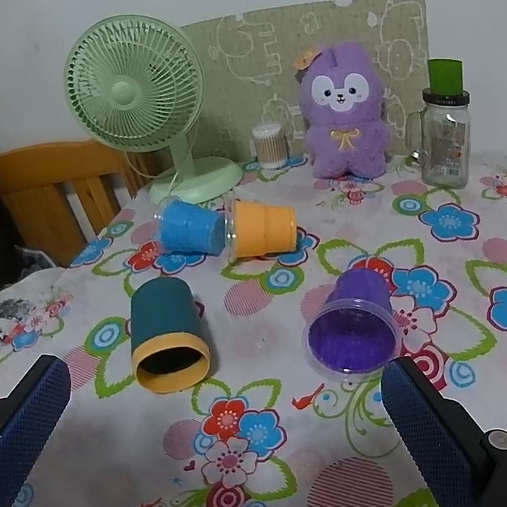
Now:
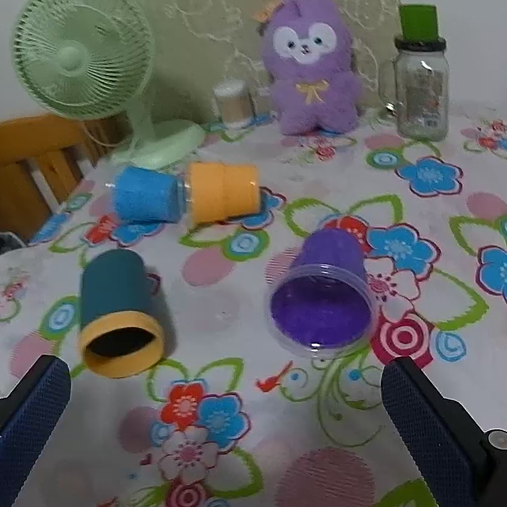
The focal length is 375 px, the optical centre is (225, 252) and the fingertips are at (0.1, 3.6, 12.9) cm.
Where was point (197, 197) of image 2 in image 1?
[240, 234]
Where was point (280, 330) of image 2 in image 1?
[315, 356]
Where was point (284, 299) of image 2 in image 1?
[319, 329]
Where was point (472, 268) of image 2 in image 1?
[484, 307]
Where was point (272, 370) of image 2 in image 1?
[306, 391]
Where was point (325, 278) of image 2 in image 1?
[355, 312]
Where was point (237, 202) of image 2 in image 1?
[275, 240]
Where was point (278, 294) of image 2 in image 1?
[314, 324]
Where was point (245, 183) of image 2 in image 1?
[285, 223]
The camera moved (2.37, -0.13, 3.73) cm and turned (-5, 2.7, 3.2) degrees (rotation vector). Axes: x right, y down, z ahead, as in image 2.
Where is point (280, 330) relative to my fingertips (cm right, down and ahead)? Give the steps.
Match in image 1: (315, 356)
Lens distortion: too large to triangulate
Estimated depth ≈ 26.3 cm
Right of the camera = (x − centre x) × depth / focal length = (280 − 225) × 26.3 / 375 = 3.9 cm
Down from the camera = (y − centre y) × depth / focal length = (330 − 252) × 26.3 / 375 = 5.5 cm
Offset = (right, down, depth) − fingertips = (3.9, 5.5, 26.3) − (0.1, 3.6, 12.9) = (3.8, 1.9, 13.4) cm
Would the fingertips close on that exact spot? no
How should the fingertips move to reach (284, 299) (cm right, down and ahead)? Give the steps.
Match in image 1: (319, 329)
Lens distortion: too large to triangulate
Estimated depth ≈ 25.8 cm
Right of the camera = (x − centre x) × depth / focal length = (284 − 225) × 25.8 / 375 = 4.1 cm
Down from the camera = (y − centre y) × depth / focal length = (299 − 252) × 25.8 / 375 = 3.2 cm
Offset = (right, down, depth) − fingertips = (4.1, 3.2, 25.8) − (0.1, 3.6, 12.9) = (4.0, -0.4, 12.9) cm
Would the fingertips close on that exact spot? no
